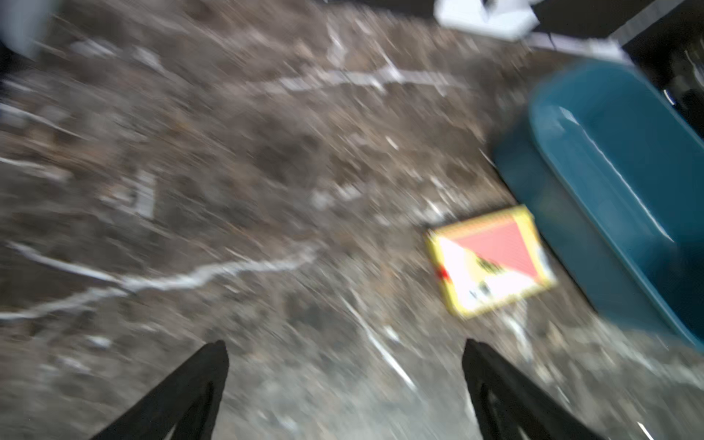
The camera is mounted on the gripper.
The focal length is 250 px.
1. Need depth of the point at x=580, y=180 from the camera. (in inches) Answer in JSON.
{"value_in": 11.0}
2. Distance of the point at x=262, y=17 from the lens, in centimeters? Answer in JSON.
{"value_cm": 27.9}
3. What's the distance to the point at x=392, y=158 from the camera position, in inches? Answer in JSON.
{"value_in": 10.1}
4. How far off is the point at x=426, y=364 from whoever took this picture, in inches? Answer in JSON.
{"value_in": 8.3}
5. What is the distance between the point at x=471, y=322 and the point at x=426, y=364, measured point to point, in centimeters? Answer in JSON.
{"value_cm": 5.5}
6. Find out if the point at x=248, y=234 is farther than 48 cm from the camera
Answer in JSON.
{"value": false}
